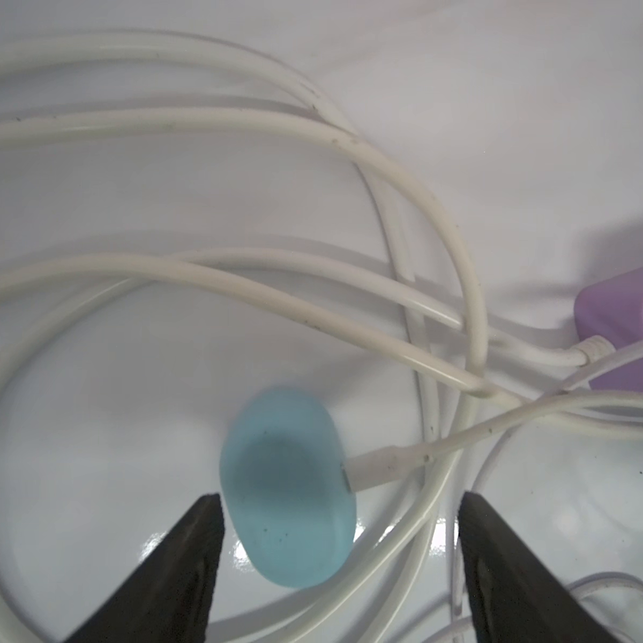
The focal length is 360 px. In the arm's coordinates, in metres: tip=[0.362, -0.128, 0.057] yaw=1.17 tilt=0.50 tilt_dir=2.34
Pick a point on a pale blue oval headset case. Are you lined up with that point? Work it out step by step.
Pale blue oval headset case: at (290, 488)
Going straight down, the gripper lands at: (330, 484)
Offset right in the picture ~ -0.013 m
Offset up in the picture ~ 0.001 m
Picture right, in the arm's axes = (cos(yaw), sin(yaw)) = (cos(1.17), sin(1.17)) = (0.390, 0.921)
Picture up, in the arm's axes = (-sin(yaw), cos(yaw)) = (-0.921, 0.390)
Move = offset right * picture right + offset up * picture up = -0.013 * (0.390, 0.921) + 0.001 * (-0.921, 0.390) = (-0.006, -0.012) m
Target = tip + move = (0.362, -0.128) + (-0.006, -0.012) = (0.356, -0.140) m
Distance to move = sqrt((-0.006)**2 + (-0.012)**2) = 0.013 m
Lined up (within 0.02 m)? 0.013 < 0.02, so yes
